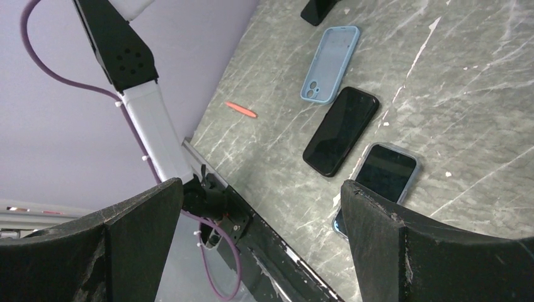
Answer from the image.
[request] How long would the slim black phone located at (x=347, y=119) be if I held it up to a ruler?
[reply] 149mm
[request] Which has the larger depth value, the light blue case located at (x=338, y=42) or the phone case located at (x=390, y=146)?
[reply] The light blue case
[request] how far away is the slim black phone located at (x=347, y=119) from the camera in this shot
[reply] 452mm
